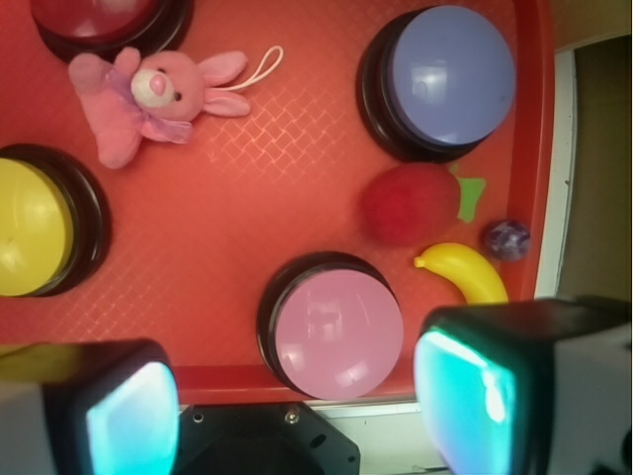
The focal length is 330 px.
In reality, the pink button @ <335, 332> is 8.0cm wide.
From where the picture was taken, the pink button @ <335, 332> is about 17.1cm away.
